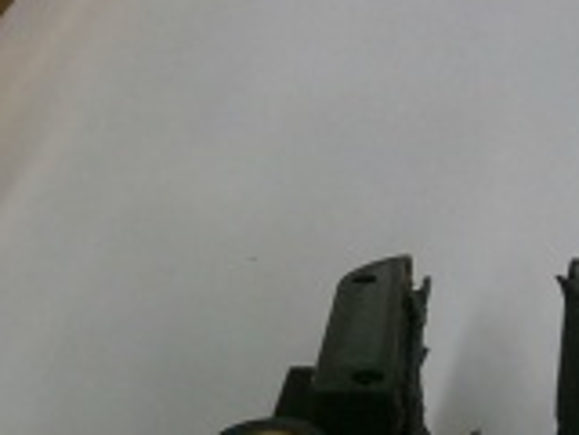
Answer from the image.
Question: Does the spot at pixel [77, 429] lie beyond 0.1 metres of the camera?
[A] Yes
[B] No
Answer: A

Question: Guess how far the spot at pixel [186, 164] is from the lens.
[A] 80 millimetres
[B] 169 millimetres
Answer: B

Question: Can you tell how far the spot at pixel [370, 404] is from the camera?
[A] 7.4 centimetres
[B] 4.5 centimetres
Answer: A

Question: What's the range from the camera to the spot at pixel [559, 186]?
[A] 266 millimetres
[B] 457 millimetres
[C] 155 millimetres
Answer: C

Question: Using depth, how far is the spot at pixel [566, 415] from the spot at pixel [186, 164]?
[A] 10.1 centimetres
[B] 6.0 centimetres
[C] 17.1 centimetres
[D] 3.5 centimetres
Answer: A

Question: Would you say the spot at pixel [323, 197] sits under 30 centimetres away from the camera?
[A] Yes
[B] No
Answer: A

